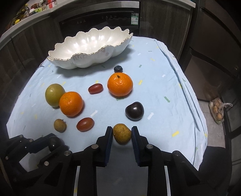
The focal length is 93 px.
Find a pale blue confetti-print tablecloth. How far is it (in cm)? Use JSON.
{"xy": [158, 93], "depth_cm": 17.3}
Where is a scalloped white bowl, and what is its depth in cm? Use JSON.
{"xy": [90, 46], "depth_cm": 30.6}
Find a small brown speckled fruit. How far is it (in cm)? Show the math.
Position in the image: (122, 133)
Endpoints: (113, 126), (129, 141)
Span in the image = sqrt((129 - 113)**2 + (141 - 126)**2) = 22 px
Real span ~ 2.8 cm
Distance from the camera = focal length * real span / span in the image = 93 * 2.8 / 22 = 11.8 cm
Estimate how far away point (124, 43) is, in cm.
19.0
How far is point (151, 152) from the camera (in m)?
0.07
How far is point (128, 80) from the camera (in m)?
0.16
